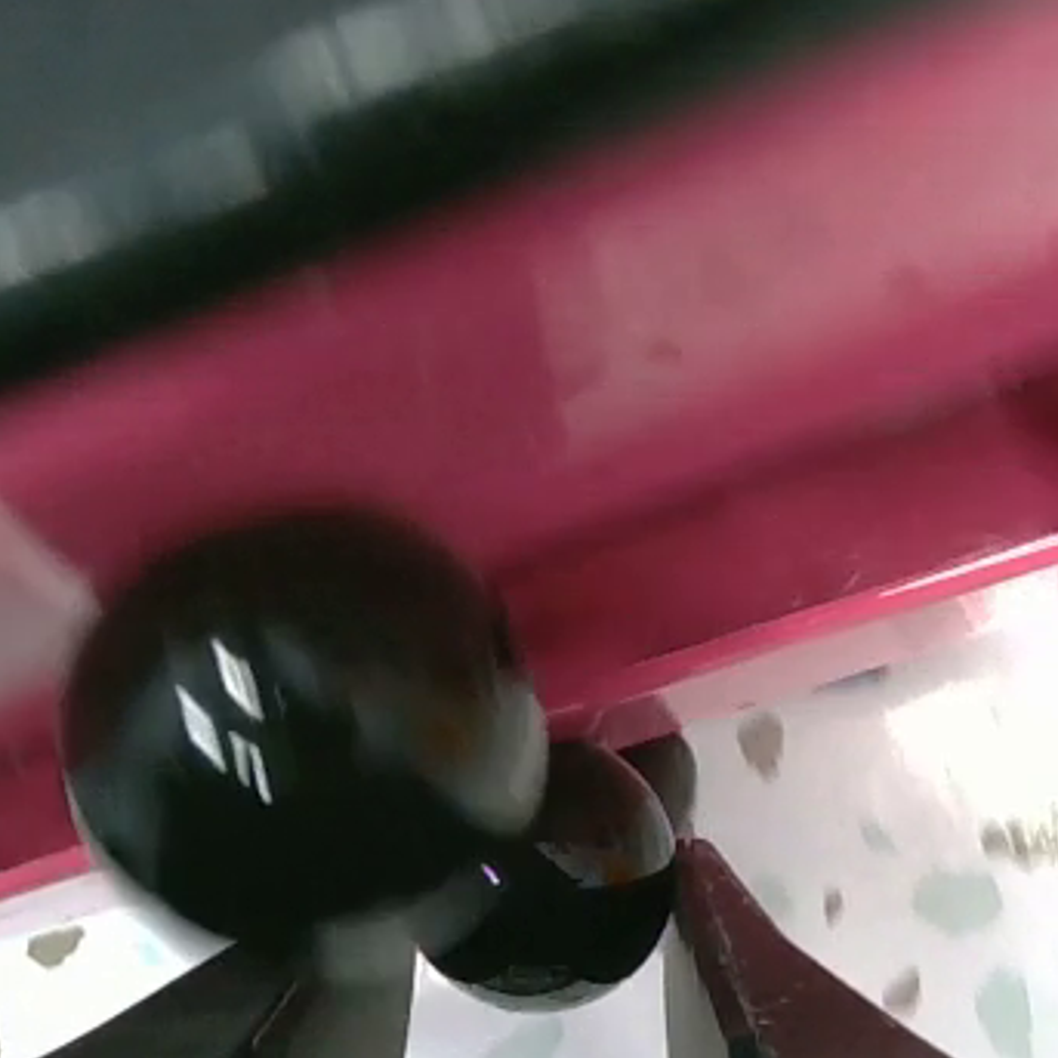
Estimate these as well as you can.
(1) Let me know whether the larger knob seen at (297,726) exceeds 2 centimeters in width.
A) No
B) Yes
Solution: B) Yes
(2) Which of the two, the larger knob seen at (297,726) or the smaller knob seen at (559,859), is further from the camera?
A) the smaller knob
B) the larger knob
Solution: A) the smaller knob
